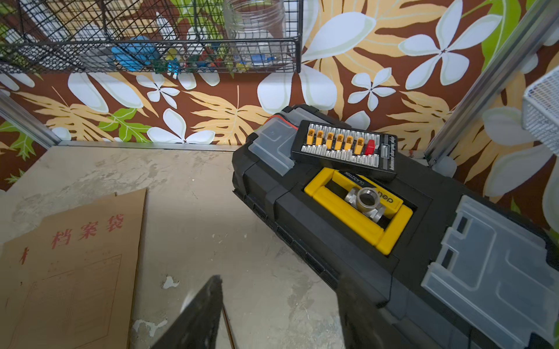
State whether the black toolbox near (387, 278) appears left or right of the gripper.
Right.
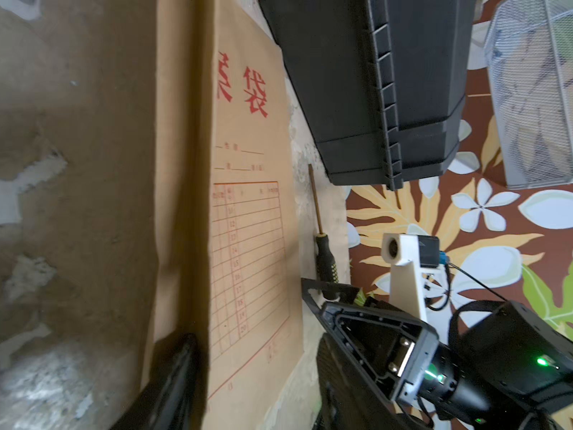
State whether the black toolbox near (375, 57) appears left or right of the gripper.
Right.
